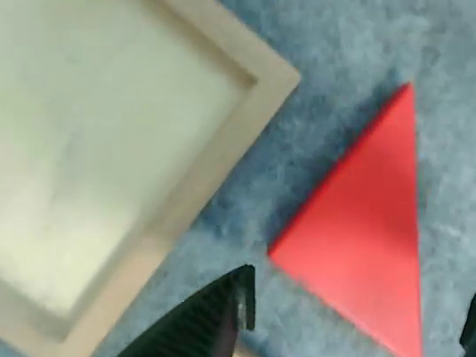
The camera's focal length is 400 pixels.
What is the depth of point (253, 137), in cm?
11.9
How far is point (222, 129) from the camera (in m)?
0.12
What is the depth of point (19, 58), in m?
0.12
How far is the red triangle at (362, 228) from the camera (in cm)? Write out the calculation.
True size: about 4.3 cm
Edges: (282, 231), (417, 226)
Size in the image = sqrt((417 - 282)^2 + (231 - 226)^2) = 135 px
Distance = focal length * true size / size in the image = 400 * 4.3 / 135 = 12.7 cm
